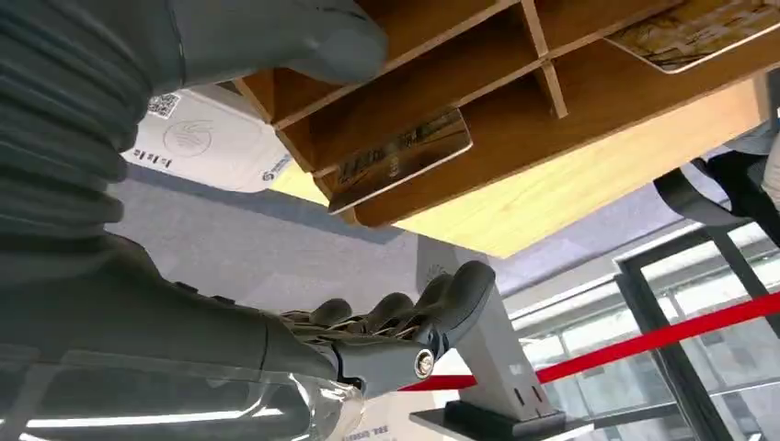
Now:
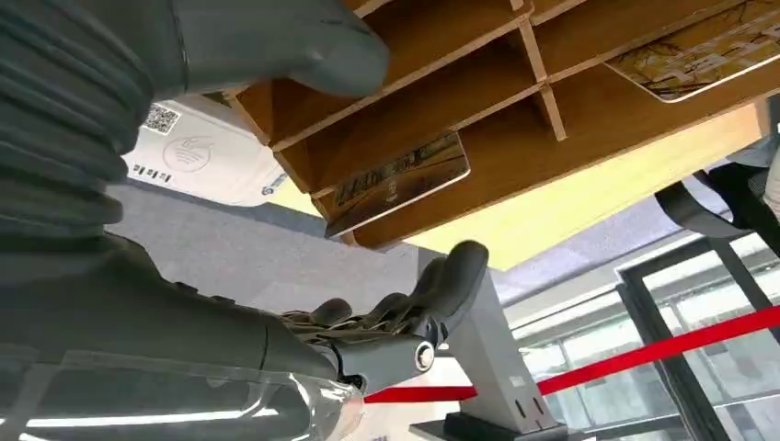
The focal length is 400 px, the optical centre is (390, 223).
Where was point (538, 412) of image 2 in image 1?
[537, 400]
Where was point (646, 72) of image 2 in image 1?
[647, 45]
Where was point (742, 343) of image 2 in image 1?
[739, 333]
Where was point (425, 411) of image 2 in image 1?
[425, 399]
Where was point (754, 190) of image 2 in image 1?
[753, 178]
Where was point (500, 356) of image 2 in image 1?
[500, 347]
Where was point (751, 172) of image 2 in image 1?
[750, 160]
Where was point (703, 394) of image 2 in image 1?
[699, 383]
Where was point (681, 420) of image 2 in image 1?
[677, 408]
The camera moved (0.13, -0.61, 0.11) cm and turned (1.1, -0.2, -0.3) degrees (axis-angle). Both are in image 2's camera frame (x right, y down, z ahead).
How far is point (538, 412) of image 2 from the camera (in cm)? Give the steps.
In image 1: (537, 400)
Lens distortion: small
Corrected for the turn = (537, 400) rotated by (-1.1, 0.2, 0.3) degrees = (539, 410)
Disparity in y = 410 - 412 = -2 px, too small to triangulate
Depth by eye ~ 106.1 cm
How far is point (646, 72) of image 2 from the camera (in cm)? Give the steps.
In image 1: (647, 45)
Lens distortion: small
Corrected for the turn = (647, 45) rotated by (-1.1, 0.2, 0.3) degrees = (648, 55)
Disparity in y = 55 - 72 = -17 px
Pixels from centre = 55 - 223 = -168 px
Depth = (focal length * move down - pixels from centre * move ahead) / disparity = (400 * (-0.61) - (-168) * 0.11) / (-17) = (-244 - (-18.48)) / (-17) = -225.52 / (-17) = 13.3 cm
